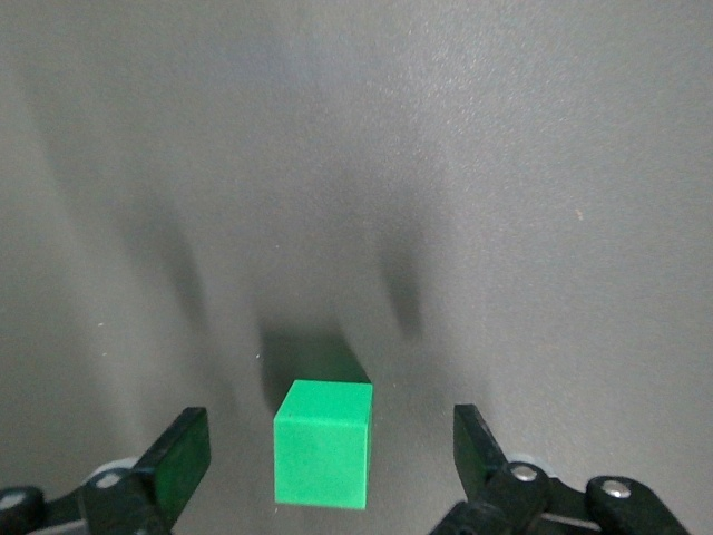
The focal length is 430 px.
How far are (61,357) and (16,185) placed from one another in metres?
0.076

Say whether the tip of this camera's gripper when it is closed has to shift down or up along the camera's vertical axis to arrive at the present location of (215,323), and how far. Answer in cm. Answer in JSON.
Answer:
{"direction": "up", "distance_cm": 4.0}

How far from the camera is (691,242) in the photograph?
16.7cm

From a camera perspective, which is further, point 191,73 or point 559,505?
point 191,73

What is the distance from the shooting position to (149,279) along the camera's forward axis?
183 millimetres

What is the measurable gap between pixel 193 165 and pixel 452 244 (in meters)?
0.109

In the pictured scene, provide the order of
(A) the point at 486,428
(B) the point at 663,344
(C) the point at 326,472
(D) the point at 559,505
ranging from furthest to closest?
(B) the point at 663,344, (C) the point at 326,472, (A) the point at 486,428, (D) the point at 559,505

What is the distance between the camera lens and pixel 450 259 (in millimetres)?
174

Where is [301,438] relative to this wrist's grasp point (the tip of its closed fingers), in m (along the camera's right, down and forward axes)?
(-0.010, -0.003, -0.011)

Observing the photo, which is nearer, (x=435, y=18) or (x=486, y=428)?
(x=486, y=428)

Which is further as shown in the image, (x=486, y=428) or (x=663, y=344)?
(x=663, y=344)

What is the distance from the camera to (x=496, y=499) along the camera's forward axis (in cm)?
9.5

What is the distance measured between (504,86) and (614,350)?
115 mm

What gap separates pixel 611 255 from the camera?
0.556ft

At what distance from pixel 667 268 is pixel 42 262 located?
0.259 meters

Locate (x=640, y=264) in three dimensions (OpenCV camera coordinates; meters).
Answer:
(0.111, -0.003, 0.169)

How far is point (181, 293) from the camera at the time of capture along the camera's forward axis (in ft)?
0.602

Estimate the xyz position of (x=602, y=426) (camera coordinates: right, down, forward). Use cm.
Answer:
(10.3, 6.5, 18.2)

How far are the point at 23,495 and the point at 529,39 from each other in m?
0.205

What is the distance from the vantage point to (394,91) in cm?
16.4

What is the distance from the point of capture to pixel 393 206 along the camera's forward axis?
0.172 meters

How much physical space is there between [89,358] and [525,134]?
0.207m

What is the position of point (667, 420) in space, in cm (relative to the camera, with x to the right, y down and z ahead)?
(12.9, 6.2, 17.9)

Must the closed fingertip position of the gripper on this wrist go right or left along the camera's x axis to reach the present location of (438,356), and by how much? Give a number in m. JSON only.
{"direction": "right", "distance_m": 0.043}

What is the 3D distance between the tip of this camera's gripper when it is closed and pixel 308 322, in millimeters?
46

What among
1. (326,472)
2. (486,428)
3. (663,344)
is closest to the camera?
(486,428)

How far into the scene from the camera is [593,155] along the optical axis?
0.164m
